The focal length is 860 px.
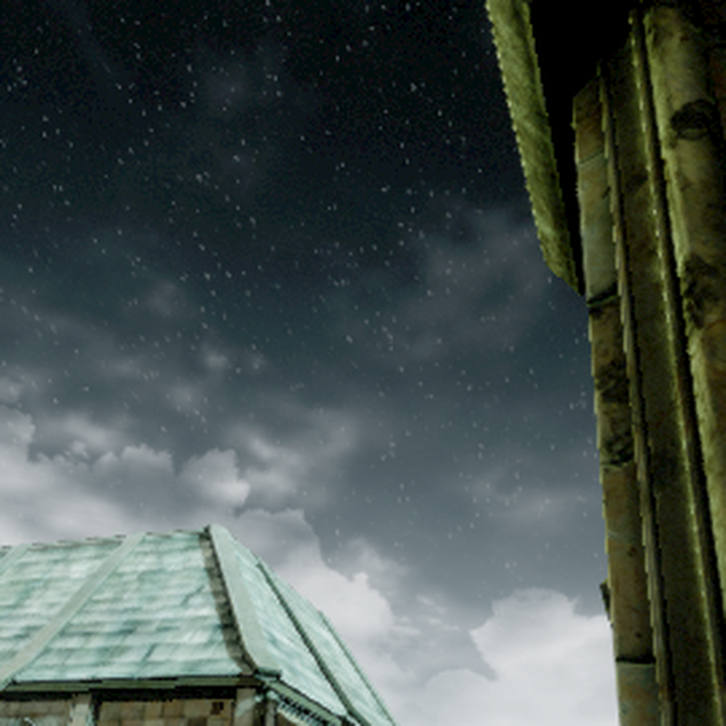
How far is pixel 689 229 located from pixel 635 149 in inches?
15.9

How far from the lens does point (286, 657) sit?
73.0 feet

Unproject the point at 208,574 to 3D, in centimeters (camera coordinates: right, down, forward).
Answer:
(-441, 612, 2385)

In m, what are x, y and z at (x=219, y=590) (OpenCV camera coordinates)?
(-3.94, 6.32, 22.85)

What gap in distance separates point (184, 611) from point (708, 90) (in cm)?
2233

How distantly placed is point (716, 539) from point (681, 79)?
3.14 ft

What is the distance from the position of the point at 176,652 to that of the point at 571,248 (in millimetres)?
20111

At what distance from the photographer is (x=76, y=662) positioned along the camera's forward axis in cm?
2104

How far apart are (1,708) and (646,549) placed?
22.8 meters

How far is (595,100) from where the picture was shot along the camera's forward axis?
2.09 m

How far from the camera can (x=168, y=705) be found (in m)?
19.1

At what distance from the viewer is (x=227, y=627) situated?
21.0 meters

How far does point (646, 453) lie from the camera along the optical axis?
4.96 feet

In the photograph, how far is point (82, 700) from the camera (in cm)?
1976

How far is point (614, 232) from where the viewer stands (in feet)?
5.95

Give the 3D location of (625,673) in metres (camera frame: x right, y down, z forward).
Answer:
(0.43, 0.51, 1.35)

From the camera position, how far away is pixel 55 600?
80.0ft

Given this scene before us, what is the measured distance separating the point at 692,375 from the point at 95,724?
21.1m
